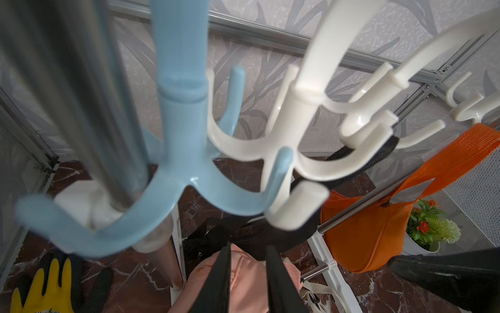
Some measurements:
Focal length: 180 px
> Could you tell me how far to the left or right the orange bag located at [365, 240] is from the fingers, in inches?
right by 9.9 inches
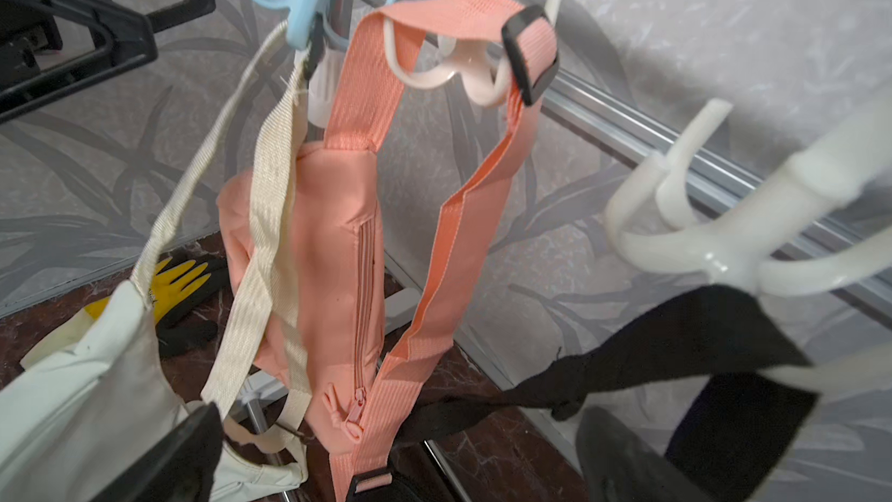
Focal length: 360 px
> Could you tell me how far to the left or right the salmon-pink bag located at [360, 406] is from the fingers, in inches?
left by 1.2 inches
